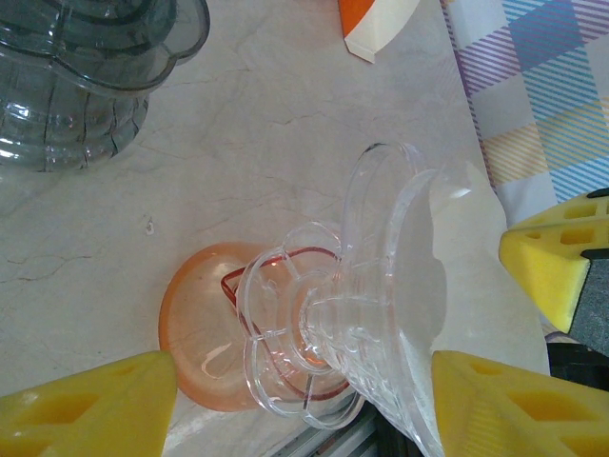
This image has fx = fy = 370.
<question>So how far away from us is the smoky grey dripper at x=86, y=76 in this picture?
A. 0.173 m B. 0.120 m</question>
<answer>B. 0.120 m</answer>
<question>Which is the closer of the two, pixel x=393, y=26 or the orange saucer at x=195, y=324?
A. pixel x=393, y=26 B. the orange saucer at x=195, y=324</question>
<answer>B. the orange saucer at x=195, y=324</answer>
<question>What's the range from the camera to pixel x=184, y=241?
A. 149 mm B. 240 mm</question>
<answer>B. 240 mm</answer>
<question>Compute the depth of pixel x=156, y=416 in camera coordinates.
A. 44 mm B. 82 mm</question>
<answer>B. 82 mm</answer>
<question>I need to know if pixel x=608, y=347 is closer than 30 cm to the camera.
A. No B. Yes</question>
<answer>B. Yes</answer>
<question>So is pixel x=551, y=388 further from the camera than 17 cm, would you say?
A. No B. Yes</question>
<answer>A. No</answer>
